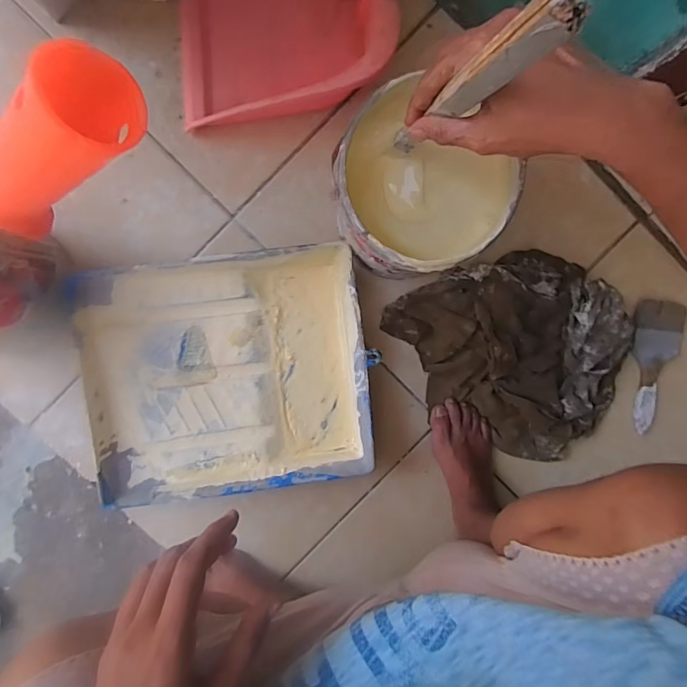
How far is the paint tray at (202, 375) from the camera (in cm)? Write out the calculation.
Opposite edges: (84, 391), (375, 355)
True span ≈ 37.9 cm
Span in the image = √((375 - 84)² + (391 - 355)²) = 293 px
Focal length ≈ 430 px
Depth = focal length · true span / span in the image = 430 · 37.9 / 293 = 55.6 cm
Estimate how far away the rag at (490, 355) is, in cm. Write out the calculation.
Opposite edges: (379, 325), (633, 325)
True span ≈ 34.3 cm
Span in the image = 633 - 379 = 254 px
Depth = focal length · true span / span in the image = 430 · 34.3 / 254 = 58.1 cm
